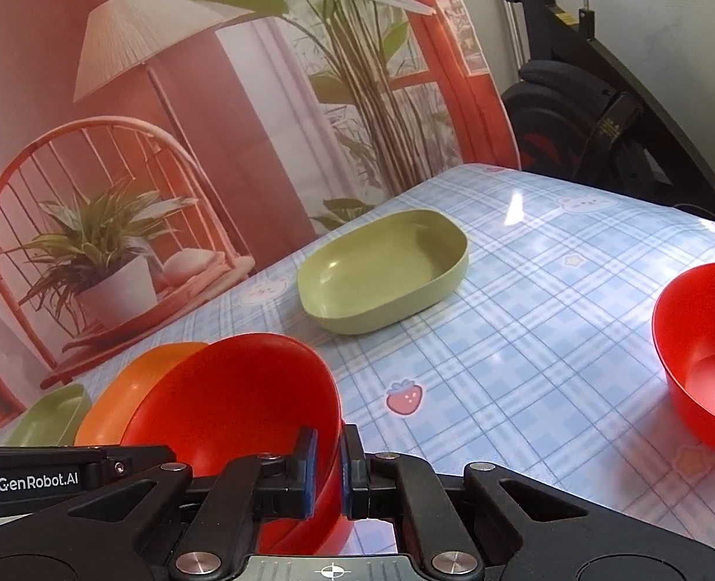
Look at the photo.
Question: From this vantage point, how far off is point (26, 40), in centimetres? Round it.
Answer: 43

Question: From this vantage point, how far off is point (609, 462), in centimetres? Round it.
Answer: 18

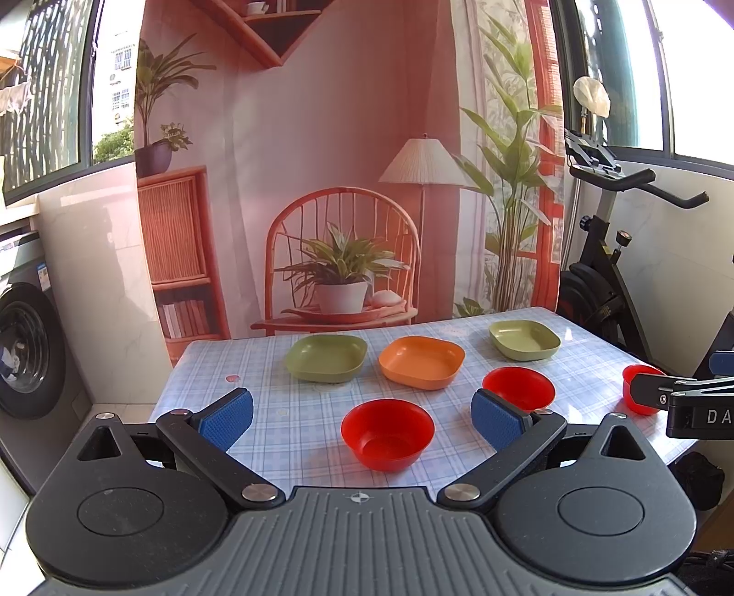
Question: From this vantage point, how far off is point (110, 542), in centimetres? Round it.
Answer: 4

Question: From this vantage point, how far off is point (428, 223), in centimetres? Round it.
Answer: 90

